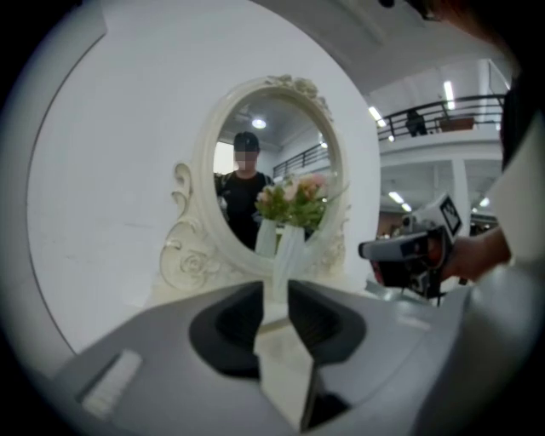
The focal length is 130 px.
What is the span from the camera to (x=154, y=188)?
225 millimetres

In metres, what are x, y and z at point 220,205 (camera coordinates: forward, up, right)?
(0.291, 0.029, -0.125)

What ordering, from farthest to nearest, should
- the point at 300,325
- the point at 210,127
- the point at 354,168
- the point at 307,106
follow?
the point at 354,168
the point at 307,106
the point at 210,127
the point at 300,325

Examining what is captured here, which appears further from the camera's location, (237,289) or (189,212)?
(189,212)

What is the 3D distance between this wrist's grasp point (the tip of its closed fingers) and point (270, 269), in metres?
0.258

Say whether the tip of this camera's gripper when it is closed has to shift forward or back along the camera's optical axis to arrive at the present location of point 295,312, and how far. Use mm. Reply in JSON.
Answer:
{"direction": "back", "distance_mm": 25}

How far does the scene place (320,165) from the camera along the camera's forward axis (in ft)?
1.539

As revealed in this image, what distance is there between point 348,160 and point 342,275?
20.73 inches

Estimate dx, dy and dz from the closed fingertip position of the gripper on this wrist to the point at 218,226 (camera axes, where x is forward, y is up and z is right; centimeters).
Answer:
(17.2, 3.4, -13.3)

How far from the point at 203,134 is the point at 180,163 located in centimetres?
8.6

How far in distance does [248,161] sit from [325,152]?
1.102 ft

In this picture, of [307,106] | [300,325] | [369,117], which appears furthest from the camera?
[369,117]

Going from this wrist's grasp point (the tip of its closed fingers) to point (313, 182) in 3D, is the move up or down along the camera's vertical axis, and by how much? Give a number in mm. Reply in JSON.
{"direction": "up", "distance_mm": 131}

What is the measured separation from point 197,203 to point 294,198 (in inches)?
8.33

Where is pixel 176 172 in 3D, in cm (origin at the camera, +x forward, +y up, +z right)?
(23.4, 10.0, -21.1)

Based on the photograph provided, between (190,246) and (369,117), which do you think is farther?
(369,117)

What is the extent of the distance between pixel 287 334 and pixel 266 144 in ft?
1.872

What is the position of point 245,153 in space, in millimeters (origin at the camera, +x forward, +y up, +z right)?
(337, 182, -77)

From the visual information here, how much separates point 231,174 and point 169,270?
0.282m

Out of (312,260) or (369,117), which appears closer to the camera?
(312,260)

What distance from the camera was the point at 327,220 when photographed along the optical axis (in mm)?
477

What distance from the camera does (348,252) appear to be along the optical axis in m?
0.552

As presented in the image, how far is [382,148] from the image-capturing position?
2049 mm

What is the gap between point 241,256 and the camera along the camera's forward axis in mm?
311

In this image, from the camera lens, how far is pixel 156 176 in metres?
0.224

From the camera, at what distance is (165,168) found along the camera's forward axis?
22.9 cm

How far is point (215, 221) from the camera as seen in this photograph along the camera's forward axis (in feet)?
0.909
